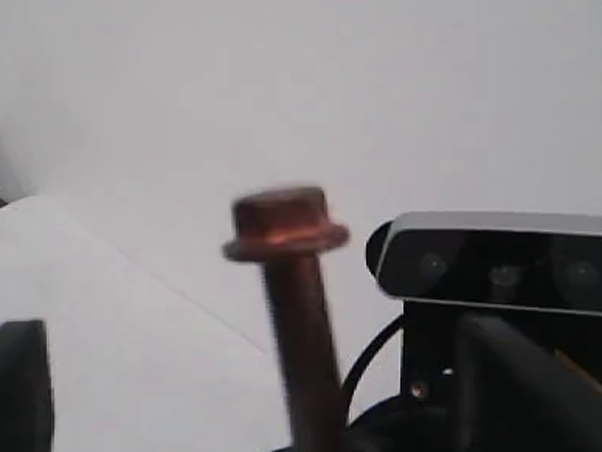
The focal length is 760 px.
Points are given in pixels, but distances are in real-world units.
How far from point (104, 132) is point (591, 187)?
0.457 metres

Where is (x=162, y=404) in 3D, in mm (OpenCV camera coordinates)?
(-104, 133, 580)

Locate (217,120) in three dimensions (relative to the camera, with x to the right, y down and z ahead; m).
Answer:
(-0.080, -0.102, 0.732)

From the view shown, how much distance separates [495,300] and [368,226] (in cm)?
50.2

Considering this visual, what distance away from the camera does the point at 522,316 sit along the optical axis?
0.211 metres

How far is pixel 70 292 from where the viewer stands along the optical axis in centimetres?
65.6

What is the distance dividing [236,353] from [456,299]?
534 millimetres

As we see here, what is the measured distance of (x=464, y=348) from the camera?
11.7cm

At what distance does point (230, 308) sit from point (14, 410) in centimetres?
66.2

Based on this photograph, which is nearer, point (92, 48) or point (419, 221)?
point (419, 221)

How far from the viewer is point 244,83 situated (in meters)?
0.720

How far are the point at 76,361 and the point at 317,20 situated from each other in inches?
14.26

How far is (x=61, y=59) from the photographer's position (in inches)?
30.06

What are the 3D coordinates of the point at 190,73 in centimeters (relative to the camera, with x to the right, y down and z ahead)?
(-10.8, -14.8, 73.2)

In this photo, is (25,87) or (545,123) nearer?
(545,123)

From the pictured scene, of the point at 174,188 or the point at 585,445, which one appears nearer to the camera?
the point at 585,445

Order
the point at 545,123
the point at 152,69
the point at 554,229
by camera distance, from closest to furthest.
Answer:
1. the point at 554,229
2. the point at 545,123
3. the point at 152,69

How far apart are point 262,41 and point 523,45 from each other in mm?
230

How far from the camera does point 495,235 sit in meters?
0.204

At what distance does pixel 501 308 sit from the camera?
0.210 metres

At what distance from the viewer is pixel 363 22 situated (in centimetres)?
68.3

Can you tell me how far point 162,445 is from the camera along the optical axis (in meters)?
0.535

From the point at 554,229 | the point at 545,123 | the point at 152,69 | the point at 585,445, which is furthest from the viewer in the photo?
the point at 152,69
